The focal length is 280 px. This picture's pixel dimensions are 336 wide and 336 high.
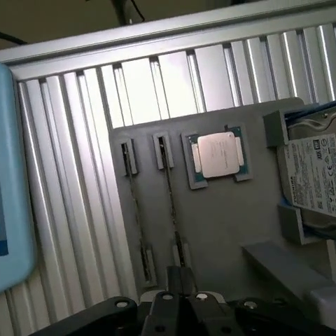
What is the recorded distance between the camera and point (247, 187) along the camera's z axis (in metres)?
0.290

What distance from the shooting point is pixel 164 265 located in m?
0.285

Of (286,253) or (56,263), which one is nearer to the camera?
(286,253)

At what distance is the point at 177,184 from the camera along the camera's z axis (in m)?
0.287

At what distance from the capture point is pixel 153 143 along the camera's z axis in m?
0.281

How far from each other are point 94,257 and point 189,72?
0.222m

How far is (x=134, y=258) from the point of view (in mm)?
286

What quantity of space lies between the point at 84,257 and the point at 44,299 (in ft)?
0.208

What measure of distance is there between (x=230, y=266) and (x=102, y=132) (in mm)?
195

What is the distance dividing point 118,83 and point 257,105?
149 millimetres

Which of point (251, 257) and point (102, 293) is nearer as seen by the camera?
point (251, 257)

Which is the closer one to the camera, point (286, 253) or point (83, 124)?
point (286, 253)

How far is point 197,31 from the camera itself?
0.302 metres

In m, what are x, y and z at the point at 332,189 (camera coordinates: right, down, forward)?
(0.121, 0.016, 0.205)

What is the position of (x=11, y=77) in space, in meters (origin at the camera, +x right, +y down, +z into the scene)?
(-0.152, -0.087, 0.260)

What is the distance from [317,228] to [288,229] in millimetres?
41

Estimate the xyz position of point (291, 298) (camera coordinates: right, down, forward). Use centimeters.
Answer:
(8.4, 8.9, 18.8)

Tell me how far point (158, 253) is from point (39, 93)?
210mm

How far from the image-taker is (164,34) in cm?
29.7

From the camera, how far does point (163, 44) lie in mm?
293

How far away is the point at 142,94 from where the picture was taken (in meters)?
0.292
